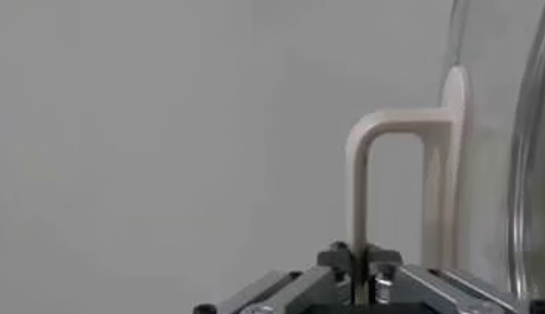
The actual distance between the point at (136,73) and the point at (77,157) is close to 4.9 inches.
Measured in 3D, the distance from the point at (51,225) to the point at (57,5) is 10.3 inches.
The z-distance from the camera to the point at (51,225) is 25.7 inches.
